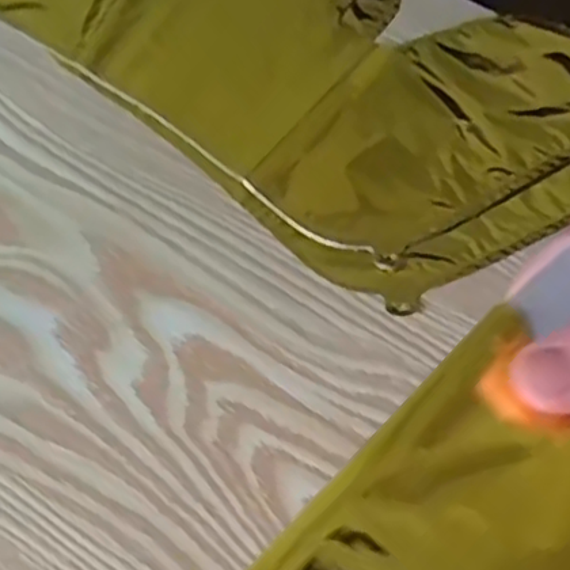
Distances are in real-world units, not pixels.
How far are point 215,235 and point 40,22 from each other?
0.19 m

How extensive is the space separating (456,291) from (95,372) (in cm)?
17.3

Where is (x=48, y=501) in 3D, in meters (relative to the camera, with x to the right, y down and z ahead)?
(-0.098, 0.090, 0.331)

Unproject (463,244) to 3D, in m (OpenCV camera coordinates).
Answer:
(0.089, -0.020, 0.394)

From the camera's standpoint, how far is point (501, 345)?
0.20 m

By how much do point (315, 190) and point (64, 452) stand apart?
0.585 feet

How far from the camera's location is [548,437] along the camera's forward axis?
0.20m

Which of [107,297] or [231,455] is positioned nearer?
[231,455]

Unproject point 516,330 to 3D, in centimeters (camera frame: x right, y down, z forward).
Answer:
(6.1, 1.2, 20.4)

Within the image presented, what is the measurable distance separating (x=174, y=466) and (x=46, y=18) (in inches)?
11.71

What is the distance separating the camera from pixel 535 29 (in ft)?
1.60

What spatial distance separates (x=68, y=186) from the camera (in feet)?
1.40

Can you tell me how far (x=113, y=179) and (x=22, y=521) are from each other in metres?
0.18

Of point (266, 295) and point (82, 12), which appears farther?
point (82, 12)

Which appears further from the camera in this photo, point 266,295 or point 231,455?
point 266,295

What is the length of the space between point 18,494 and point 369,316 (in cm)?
17.3

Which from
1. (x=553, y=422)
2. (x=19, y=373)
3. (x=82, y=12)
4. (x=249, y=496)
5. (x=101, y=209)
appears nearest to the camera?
(x=553, y=422)

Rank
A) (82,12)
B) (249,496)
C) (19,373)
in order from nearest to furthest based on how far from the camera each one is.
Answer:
(249,496)
(19,373)
(82,12)

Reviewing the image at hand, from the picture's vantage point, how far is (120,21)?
1.626 feet

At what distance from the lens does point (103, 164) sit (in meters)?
0.43

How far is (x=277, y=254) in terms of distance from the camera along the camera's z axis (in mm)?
398

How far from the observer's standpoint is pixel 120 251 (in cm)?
40.1

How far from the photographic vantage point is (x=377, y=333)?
371 mm
